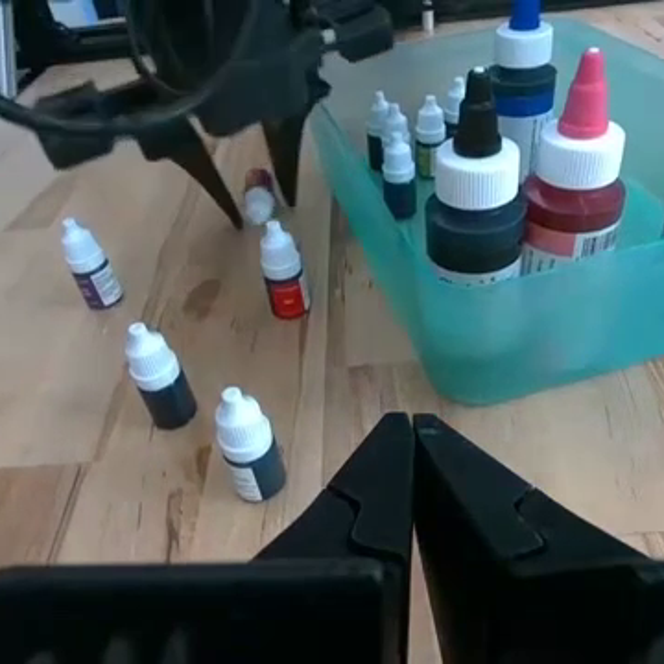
The white cap at (244,425) is approximately 18 mm in width.
The white cap at (244,425) and the red-filled bottle at (576,192) sit about 132 mm from each other.
